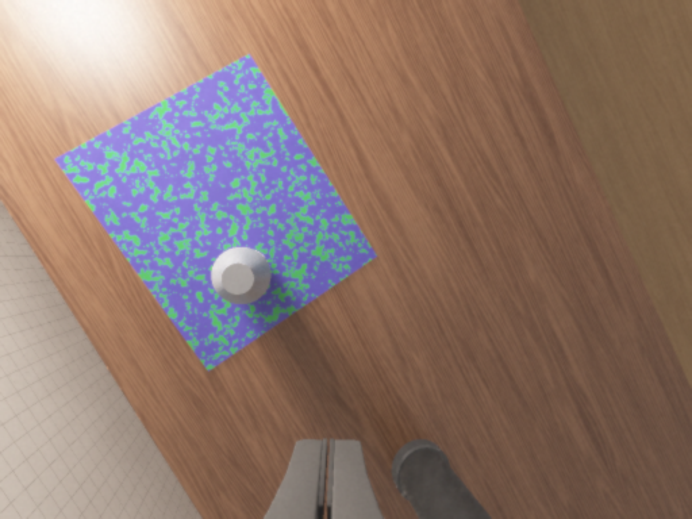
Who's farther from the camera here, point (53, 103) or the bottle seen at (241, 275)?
point (53, 103)
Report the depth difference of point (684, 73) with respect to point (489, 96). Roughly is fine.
108 cm
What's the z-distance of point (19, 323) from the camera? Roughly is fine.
86 cm
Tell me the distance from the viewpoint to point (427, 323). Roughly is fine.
61 cm
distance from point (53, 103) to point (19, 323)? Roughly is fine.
60 cm
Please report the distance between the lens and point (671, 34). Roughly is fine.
170 cm
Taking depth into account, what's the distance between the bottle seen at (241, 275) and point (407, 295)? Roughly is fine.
31 cm
